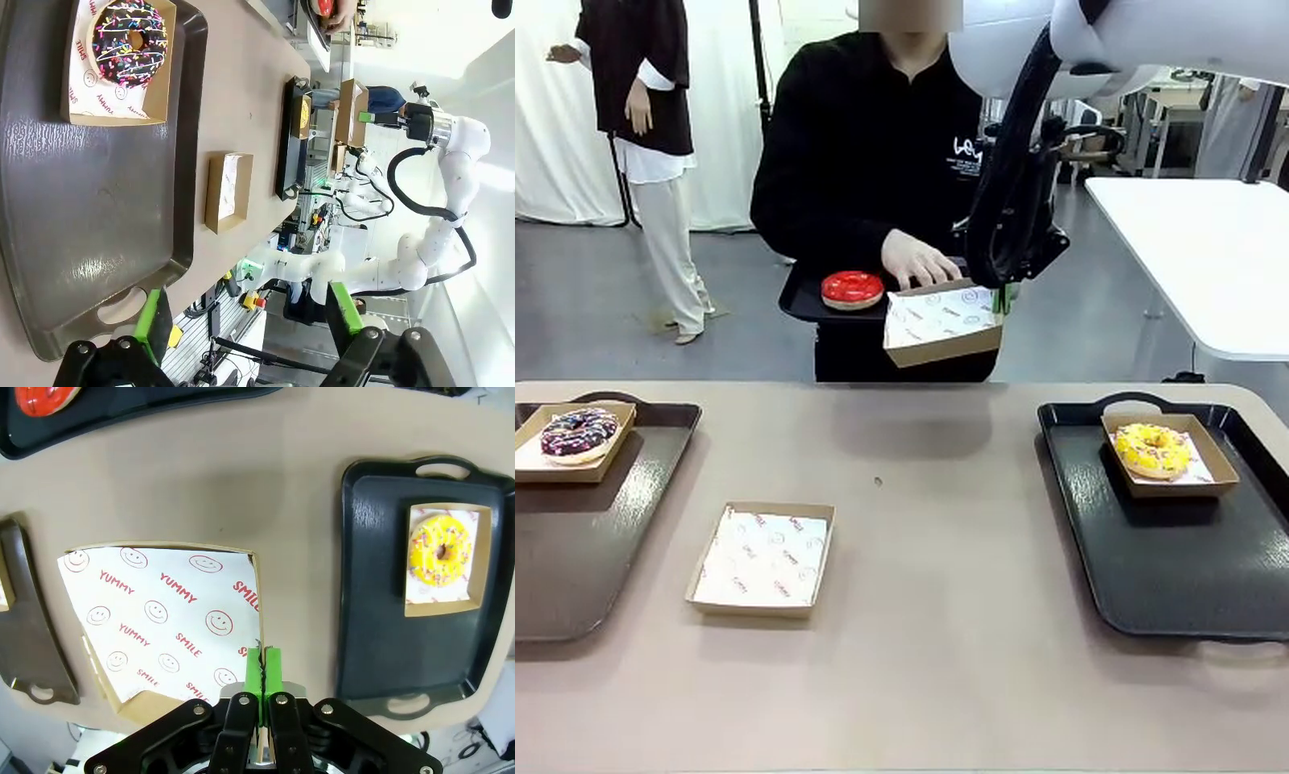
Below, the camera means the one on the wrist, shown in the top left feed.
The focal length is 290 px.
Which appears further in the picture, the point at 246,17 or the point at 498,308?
the point at 498,308

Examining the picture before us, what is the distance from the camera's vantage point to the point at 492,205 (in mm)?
2218

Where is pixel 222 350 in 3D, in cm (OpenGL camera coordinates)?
(-13.3, -58.9, -101.6)

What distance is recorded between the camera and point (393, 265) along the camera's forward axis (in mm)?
901

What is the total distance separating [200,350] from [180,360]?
13.3 cm

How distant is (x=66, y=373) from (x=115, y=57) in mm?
248

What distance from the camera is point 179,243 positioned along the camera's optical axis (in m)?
0.433

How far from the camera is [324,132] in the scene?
9.113ft

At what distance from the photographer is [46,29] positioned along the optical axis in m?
0.174

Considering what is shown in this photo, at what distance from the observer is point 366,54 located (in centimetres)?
381.3

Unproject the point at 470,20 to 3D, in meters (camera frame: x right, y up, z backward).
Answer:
(3.254, 2.695, -2.956)

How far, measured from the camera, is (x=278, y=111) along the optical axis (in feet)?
2.586

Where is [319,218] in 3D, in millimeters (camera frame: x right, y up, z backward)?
(644, -219, -2939)

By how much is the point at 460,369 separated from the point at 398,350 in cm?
301.9

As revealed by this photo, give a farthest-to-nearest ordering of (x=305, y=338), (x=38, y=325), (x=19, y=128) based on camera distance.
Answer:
(x=305, y=338)
(x=38, y=325)
(x=19, y=128)

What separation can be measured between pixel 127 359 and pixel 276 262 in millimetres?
1058

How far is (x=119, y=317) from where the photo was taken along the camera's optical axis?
1.040 feet

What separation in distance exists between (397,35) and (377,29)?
14.07 inches

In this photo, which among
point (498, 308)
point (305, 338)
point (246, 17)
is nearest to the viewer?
point (246, 17)

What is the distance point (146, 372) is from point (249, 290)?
119.6cm

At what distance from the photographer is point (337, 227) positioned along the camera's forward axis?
9.350 ft

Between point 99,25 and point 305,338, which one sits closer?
point 99,25

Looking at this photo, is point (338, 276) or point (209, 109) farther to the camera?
point (338, 276)
